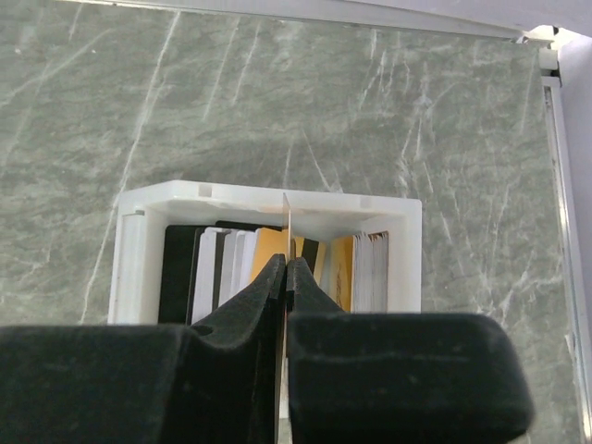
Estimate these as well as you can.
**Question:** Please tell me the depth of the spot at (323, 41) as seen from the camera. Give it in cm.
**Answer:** About 30.2 cm

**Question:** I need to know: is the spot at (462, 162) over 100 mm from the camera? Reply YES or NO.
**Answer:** YES

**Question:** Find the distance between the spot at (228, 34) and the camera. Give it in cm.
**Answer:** About 28.6 cm

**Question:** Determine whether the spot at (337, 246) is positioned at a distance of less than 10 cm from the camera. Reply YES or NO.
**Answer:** NO

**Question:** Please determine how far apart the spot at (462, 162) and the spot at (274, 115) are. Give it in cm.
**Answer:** About 16.7 cm

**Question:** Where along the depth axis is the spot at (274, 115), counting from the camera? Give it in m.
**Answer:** About 0.286 m

